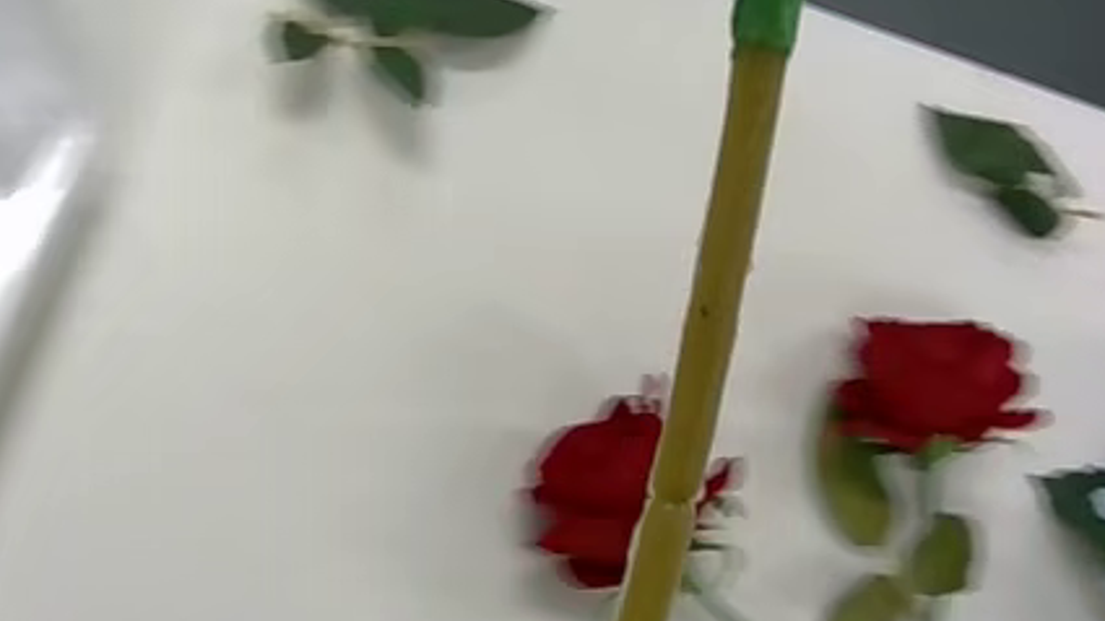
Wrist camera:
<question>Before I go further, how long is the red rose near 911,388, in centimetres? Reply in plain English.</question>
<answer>It's about 8.3 centimeters long.</answer>
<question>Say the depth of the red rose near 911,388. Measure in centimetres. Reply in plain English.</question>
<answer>46.3 centimeters or so.</answer>
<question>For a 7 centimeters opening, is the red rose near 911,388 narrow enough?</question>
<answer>Yes.</answer>
